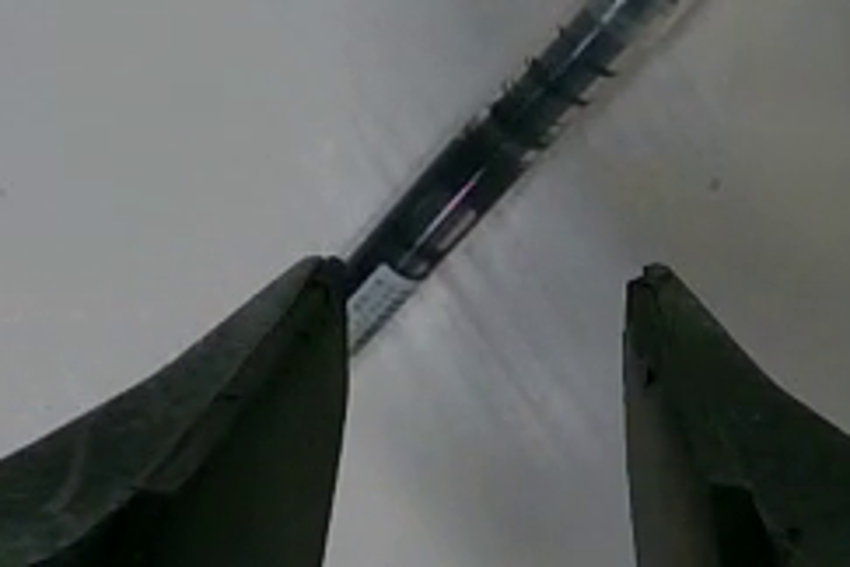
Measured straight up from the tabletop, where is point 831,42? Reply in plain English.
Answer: Its height is 0 millimeters.
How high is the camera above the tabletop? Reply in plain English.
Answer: The camera is at 155 millimeters.
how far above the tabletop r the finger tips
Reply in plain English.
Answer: The tips are 31 millimeters up.
